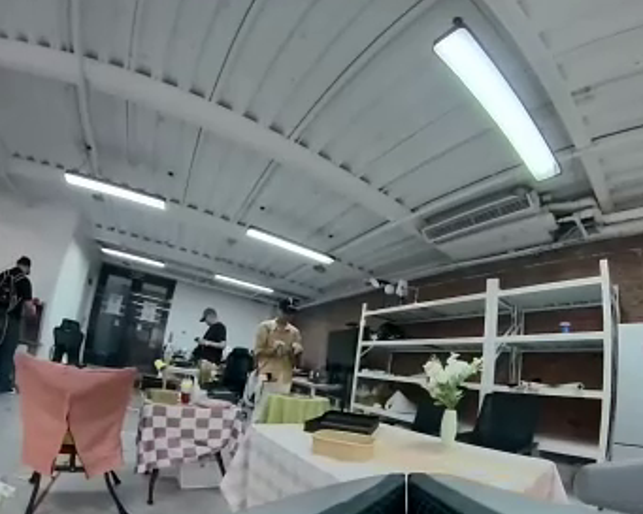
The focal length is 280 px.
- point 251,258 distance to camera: 5.50 m
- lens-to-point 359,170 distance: 2.84 m
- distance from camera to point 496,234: 2.56 m
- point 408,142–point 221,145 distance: 1.74 m
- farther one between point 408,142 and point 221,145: point 221,145
